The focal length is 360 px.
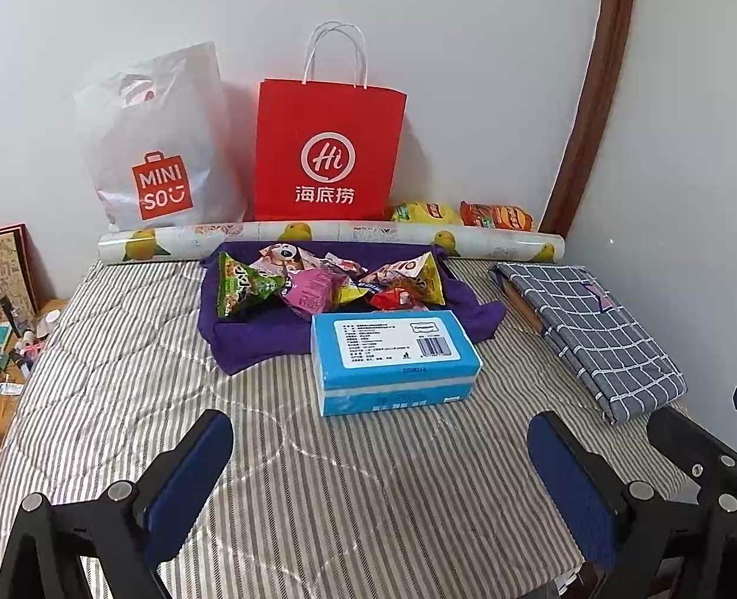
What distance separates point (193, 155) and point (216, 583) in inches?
20.16

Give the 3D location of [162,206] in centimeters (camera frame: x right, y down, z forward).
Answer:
(-31.6, -14.4, 47.9)

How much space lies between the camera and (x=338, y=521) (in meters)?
0.244

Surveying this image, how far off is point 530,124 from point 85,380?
902 millimetres

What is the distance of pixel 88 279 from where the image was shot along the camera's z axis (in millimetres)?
447

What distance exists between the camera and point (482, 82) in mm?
603

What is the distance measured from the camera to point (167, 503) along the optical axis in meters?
0.066

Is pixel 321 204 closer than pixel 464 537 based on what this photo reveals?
No

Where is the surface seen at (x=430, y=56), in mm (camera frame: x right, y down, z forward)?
(109, -450, 553)

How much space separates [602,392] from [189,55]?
0.686 m

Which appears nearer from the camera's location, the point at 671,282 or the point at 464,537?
the point at 464,537

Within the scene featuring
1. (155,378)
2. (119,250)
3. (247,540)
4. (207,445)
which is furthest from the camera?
(119,250)

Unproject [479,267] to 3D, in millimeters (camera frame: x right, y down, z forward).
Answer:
(201, -58, 634)

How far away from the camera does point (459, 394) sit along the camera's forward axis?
1.171 feet

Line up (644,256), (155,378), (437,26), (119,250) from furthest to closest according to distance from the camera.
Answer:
(644,256) > (437,26) > (119,250) > (155,378)

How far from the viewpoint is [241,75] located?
50.5 centimetres

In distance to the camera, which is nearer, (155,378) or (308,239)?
(155,378)

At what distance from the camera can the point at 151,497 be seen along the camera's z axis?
6.3cm

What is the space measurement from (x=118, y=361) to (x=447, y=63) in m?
0.710

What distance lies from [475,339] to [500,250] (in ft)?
0.889

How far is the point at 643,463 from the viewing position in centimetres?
30.1

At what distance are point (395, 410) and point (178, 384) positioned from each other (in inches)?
8.89

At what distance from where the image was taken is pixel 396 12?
48.7 centimetres
